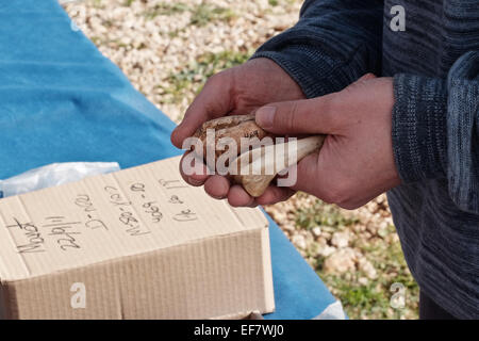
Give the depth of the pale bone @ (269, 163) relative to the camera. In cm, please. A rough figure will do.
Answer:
74
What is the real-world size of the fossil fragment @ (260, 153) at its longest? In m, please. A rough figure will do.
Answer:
0.09
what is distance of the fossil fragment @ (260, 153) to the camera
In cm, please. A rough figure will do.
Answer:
76
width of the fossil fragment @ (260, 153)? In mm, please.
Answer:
59
